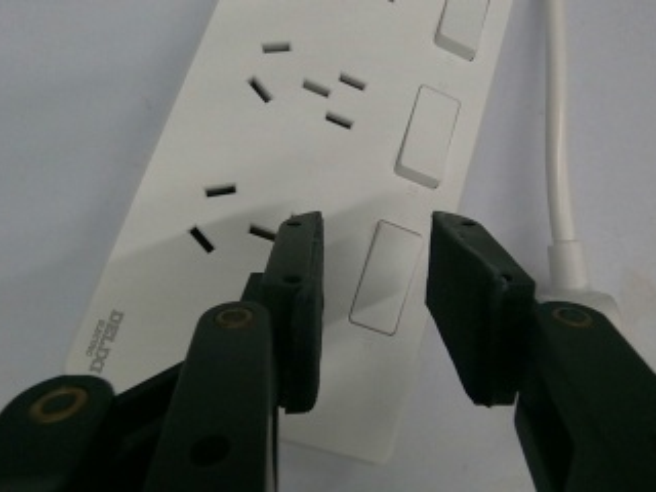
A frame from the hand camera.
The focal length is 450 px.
Q1. The strip at [251, 132] is less than 7 cm from camera, true? Write 1 for yes and 0 for no.
A1. 0

Q2. Tell me how far into the scene the rocker switch at [384, 277] sits, measured from the camera. In centimetres, please. Answer in a sentence.
A2. The estimated depth of the rocker switch at [384, 277] from the camera is 12.2 cm.

Q3. Are the camera and the spot at pixel [616, 148] less than 7.3 cm apart? Write 1 for yes and 0 for no.
A3. 0

Q4. Tell me the distance from the camera to the spot at pixel [89, 203]. In centimetres, please. Answer in a sentence.
A4. Measured from the camera, the spot at pixel [89, 203] is 13.4 cm away.

Q5. For the spot at pixel [183, 419] and the spot at pixel [556, 257], which is farther from the camera? Answer in a sentence.
A5. Ranking the spot at pixel [183, 419] and the spot at pixel [556, 257] by depth, the farther comes out as the spot at pixel [556, 257].

Q6. Estimate how far from the lens the spot at pixel [345, 146] is. In centimetres, please. Answer in a sentence.
A6. The image puts the spot at pixel [345, 146] at a depth of 12.5 cm.

Q7. Tell me the distance between the spot at pixel [556, 257] and the spot at pixel [89, 203]. In centimetres, please. Answer in a sentence.
A7. Measured point to point, the spot at pixel [556, 257] and the spot at pixel [89, 203] are 14.4 cm apart.

Q8. is the camera less than 30 cm away from the spot at pixel [316, 197]
Write 1 for yes and 0 for no.
A8. 1

